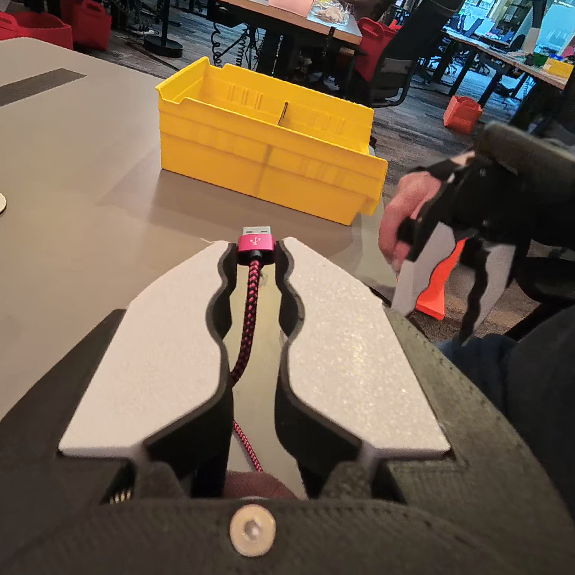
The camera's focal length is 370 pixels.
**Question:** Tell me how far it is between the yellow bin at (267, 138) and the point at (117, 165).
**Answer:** Measured point to point, the yellow bin at (267, 138) and the point at (117, 165) are 7.7 inches apart.

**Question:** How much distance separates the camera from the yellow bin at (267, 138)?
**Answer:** The estimated depth of the yellow bin at (267, 138) from the camera is 16.9 inches.

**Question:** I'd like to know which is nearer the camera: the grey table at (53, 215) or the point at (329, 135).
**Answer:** Comparing the grey table at (53, 215) and the point at (329, 135), the smaller distance from the camera belongs to the grey table at (53, 215).

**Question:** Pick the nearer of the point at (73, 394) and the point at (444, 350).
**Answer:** Of the point at (73, 394) and the point at (444, 350), nearest the camera position is the point at (73, 394).

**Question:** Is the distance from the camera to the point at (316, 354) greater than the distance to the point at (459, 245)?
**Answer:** No.

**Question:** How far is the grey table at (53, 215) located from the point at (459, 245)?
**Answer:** distance from the grey table at (53, 215) to the point at (459, 245) is roughly 58.1 inches

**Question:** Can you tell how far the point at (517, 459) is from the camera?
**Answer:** The point at (517, 459) appears at a camera distance of 2.6 inches.

